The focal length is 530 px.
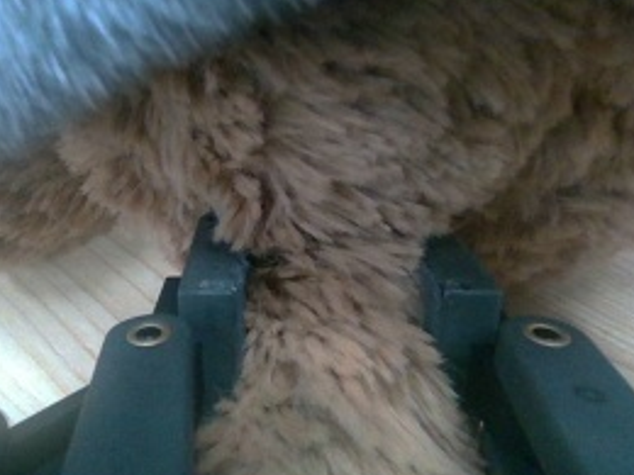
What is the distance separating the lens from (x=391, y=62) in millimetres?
86

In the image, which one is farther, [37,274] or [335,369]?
[37,274]

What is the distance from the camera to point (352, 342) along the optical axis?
0.246 feet

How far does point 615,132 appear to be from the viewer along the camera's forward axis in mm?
88

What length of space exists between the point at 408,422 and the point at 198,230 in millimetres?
42

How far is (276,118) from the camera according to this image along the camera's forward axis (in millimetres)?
75

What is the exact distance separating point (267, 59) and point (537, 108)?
2.18 inches

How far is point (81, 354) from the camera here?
0.13m

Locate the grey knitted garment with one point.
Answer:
(157, 10)

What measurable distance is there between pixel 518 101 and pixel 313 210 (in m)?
0.05

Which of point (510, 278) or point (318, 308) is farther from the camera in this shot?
point (510, 278)

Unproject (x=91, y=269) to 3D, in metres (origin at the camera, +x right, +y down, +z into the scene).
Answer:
(-0.063, 0.009, 0.143)

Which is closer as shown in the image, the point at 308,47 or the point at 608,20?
the point at 308,47

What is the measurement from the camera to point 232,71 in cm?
7.3

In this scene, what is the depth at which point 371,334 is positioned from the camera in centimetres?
7.6

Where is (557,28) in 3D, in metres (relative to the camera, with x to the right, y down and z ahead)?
(0.042, -0.037, 0.096)

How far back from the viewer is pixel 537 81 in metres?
0.10

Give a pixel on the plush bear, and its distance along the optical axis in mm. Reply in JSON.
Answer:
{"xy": [388, 135], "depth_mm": 78}

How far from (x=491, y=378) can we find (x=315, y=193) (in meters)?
0.04
